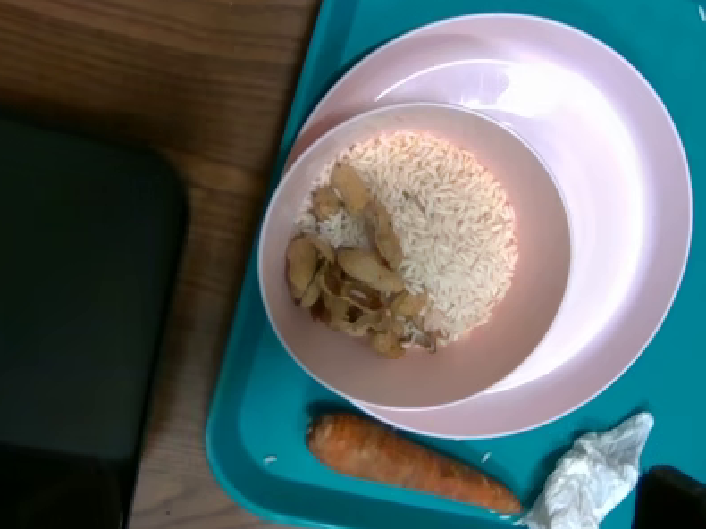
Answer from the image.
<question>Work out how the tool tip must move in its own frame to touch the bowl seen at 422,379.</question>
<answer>0.019 meters right; 0.074 meters down; 0.134 meters forward</answer>
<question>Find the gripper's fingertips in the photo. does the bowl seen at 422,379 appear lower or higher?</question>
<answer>higher</answer>
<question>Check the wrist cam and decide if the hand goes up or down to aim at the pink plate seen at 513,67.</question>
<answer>up</answer>
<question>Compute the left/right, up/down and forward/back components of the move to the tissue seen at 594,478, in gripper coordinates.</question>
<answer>0.111 meters right; 0.148 meters down; 0.151 meters forward</answer>
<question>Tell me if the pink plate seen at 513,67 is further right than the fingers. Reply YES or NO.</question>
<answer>YES</answer>
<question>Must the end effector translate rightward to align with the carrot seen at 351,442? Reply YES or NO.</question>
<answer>NO</answer>
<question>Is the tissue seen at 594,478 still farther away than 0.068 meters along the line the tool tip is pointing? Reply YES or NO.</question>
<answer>YES</answer>
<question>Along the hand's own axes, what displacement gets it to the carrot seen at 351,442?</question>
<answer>0.012 meters left; 0.108 meters down; 0.134 meters forward</answer>
